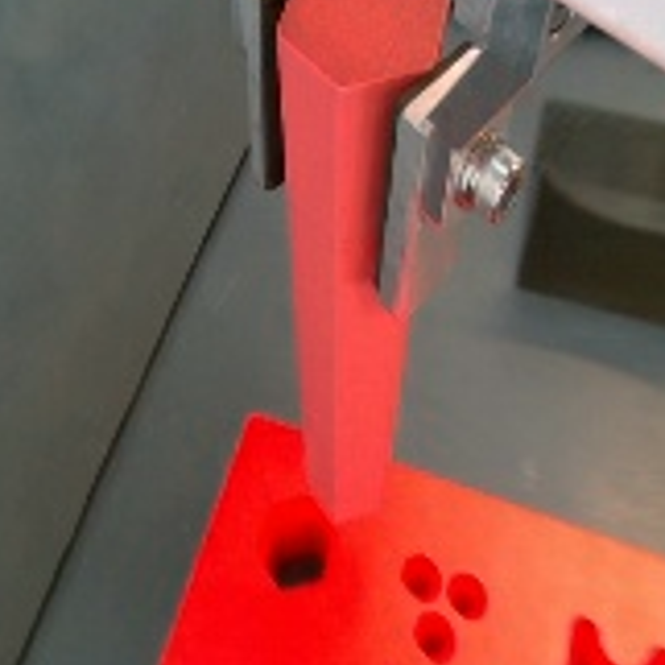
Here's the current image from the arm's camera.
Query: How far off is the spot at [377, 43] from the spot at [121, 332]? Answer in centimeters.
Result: The distance is about 29.9 centimeters.
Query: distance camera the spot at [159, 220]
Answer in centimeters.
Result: Around 41.9 centimeters.
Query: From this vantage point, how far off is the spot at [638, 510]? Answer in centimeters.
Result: I'd say 35.2 centimeters.
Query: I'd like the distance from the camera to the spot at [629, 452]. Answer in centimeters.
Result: 36.8 centimeters from the camera.
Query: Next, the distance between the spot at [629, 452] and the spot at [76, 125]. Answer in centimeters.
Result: Approximately 35.5 centimeters.
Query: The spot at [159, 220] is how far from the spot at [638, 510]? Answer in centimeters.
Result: My estimate is 31.2 centimeters.
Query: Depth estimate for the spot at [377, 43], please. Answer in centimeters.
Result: It's about 12.4 centimeters away.
